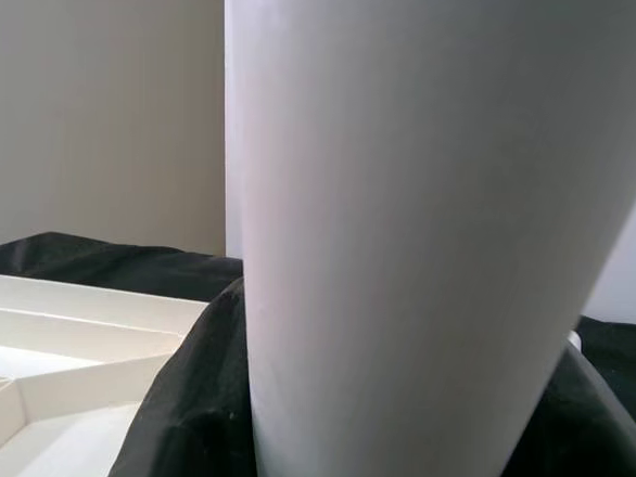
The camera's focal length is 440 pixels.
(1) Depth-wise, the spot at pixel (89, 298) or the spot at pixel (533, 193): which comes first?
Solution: Going with the spot at pixel (533, 193).
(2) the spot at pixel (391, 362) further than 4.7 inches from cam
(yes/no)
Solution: No.
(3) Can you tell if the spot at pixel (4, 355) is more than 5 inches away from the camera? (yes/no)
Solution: Yes.
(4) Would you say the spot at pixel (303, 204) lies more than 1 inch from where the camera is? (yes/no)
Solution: Yes.
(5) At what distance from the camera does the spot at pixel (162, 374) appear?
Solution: I'd say 2.6 inches.
